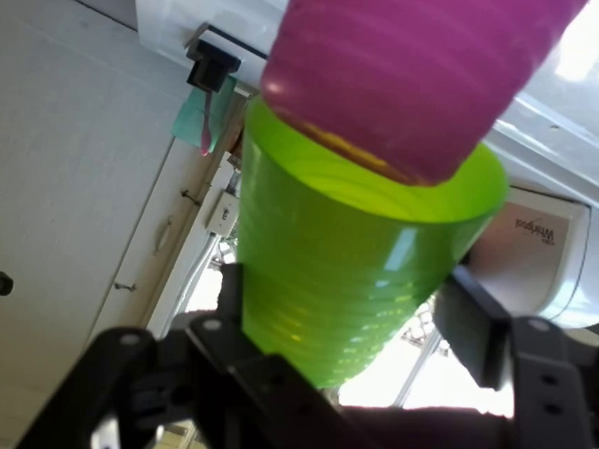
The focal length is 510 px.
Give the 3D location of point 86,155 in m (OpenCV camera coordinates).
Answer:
(-0.558, -0.181, 1.294)

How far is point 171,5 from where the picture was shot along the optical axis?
52.8cm

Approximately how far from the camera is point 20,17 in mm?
1183

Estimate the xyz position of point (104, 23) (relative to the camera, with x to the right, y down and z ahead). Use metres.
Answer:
(-0.483, -0.500, 1.234)

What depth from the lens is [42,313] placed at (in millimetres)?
1361

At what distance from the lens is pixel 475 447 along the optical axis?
89 millimetres

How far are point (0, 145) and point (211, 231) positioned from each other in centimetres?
58.1

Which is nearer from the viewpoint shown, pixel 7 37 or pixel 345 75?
pixel 345 75

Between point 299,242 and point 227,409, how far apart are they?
1.87 inches

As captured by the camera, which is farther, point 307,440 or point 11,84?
point 11,84

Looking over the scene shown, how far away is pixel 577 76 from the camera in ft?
0.878

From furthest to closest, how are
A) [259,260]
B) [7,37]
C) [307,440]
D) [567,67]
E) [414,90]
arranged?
1. [7,37]
2. [567,67]
3. [259,260]
4. [414,90]
5. [307,440]

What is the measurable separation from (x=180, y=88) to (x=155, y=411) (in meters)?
1.303

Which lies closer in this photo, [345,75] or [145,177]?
[345,75]

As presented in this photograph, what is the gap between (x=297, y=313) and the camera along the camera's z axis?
0.150 metres

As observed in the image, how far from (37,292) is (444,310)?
1417 millimetres

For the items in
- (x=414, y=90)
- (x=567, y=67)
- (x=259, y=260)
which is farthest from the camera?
(x=567, y=67)

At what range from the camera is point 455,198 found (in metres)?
0.166

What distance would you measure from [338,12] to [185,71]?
4.223ft

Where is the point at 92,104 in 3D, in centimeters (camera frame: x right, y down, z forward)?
(-53.1, -31.0, 127.0)

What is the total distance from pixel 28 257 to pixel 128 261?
0.264 m

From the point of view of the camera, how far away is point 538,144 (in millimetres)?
426

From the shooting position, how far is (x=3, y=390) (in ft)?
4.550
